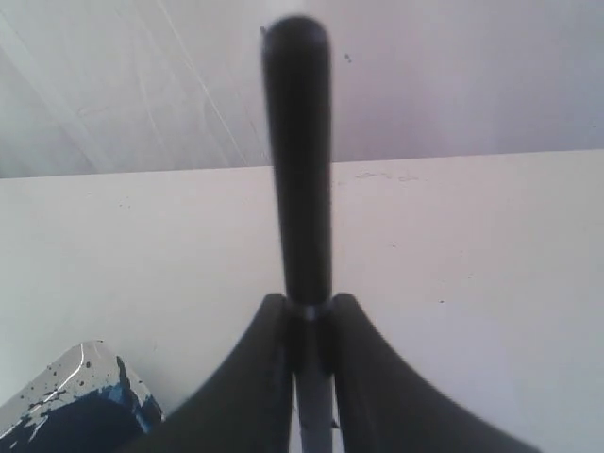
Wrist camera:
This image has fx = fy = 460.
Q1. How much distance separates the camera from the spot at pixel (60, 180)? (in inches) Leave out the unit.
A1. 32.3

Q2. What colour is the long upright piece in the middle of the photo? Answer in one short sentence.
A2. The long upright piece is black.

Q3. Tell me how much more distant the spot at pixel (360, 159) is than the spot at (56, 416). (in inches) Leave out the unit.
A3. 10.5

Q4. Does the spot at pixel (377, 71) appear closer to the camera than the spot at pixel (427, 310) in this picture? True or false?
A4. False.

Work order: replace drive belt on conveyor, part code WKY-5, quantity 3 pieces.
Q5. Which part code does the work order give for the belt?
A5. WKY-5

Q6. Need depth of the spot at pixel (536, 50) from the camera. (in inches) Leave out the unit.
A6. 19.1

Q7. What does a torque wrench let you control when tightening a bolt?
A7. How much turning force is applied

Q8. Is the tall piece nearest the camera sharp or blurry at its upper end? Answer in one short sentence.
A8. Its upper end looks a little blurry.

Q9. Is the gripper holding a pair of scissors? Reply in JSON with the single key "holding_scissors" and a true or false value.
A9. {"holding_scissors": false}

